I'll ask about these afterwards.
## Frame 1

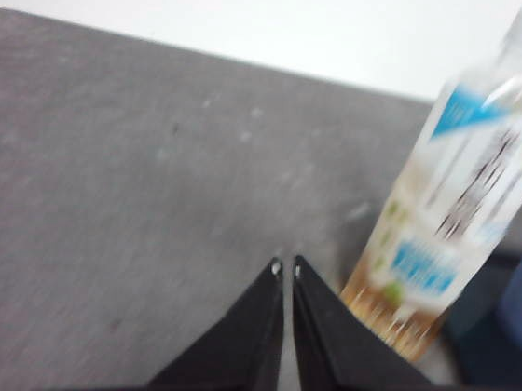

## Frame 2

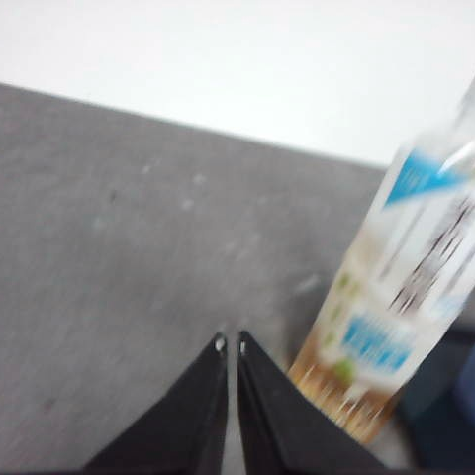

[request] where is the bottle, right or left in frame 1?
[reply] right
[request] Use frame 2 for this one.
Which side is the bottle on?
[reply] right
